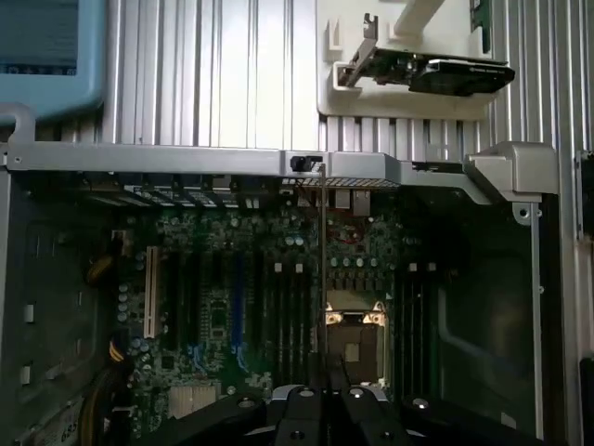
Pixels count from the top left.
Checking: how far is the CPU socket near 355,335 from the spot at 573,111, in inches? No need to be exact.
approx. 15 inches
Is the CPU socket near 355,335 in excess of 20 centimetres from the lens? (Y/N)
Y
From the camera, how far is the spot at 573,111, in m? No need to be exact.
approx. 0.43 metres
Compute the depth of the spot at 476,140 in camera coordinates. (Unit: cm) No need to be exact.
approx. 42 centimetres
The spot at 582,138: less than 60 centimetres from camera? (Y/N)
Y
